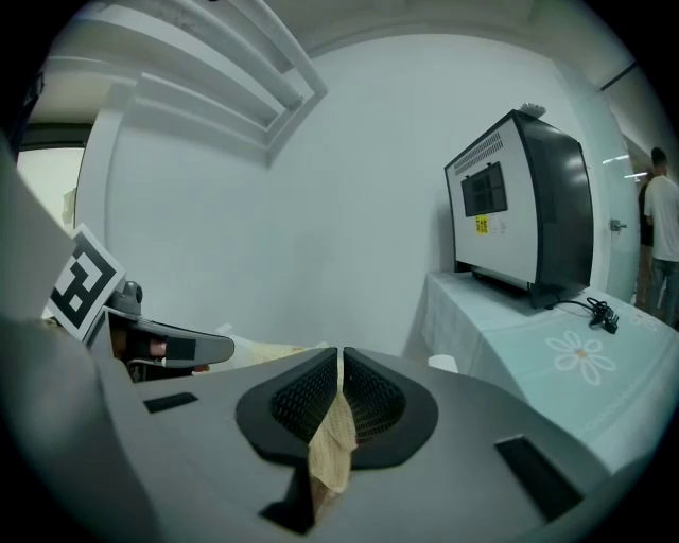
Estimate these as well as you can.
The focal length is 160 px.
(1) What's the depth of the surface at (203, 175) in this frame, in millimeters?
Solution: 584 millimeters
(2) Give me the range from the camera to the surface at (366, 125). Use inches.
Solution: 28.7 inches
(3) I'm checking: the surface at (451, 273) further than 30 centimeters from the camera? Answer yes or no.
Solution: Yes
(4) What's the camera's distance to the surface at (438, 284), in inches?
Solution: 23.4 inches
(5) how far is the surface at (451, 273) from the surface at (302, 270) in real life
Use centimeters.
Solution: 86.9 centimeters
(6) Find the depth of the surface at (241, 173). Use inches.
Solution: 31.6 inches
